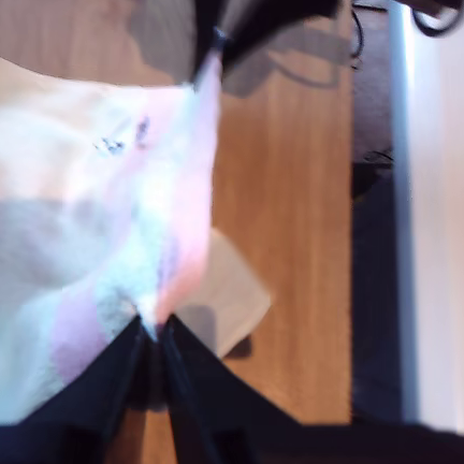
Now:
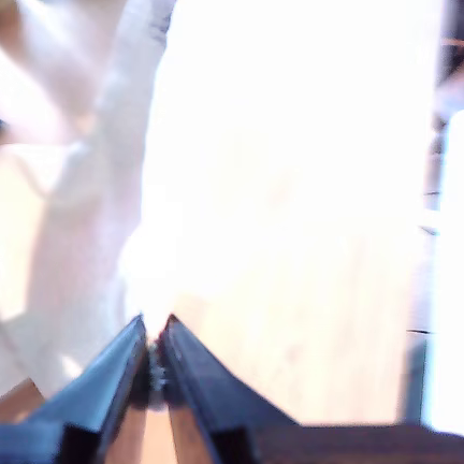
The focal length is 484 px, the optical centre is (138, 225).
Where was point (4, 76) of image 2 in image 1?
out of view
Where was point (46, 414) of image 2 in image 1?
on the gripper
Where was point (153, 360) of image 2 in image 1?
moved
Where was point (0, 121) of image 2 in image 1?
out of view
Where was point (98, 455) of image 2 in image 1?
on the gripper
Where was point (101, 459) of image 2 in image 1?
on the gripper
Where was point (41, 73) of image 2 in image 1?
out of view
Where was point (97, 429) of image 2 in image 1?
on the gripper
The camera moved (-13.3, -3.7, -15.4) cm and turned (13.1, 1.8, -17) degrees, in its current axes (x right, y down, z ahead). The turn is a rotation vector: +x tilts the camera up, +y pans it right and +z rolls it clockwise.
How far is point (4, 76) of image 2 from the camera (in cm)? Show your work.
Match in image 1: out of view, so can't triangulate
Depth ≈ 54.2 cm
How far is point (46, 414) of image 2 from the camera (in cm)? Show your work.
Match in image 1: it moves with the camera, so can't triangulate
Depth ≈ 8.3 cm
